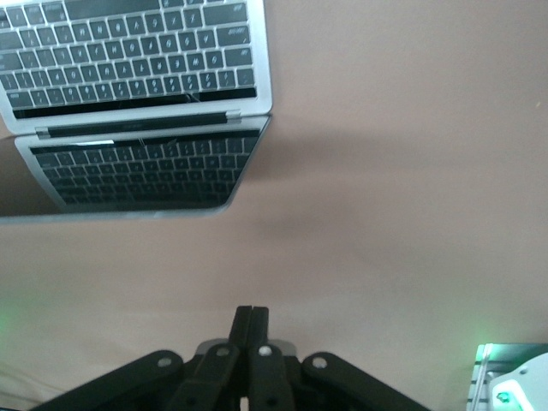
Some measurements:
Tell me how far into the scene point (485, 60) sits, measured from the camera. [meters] ~0.300 meters.
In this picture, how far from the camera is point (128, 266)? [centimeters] ~44.0 centimeters.
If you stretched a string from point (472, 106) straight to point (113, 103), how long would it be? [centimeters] ~36.2 centimeters.
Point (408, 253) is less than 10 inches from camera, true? No.
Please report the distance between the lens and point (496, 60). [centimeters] ~30.0 centimeters.
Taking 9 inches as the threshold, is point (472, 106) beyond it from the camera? Yes.
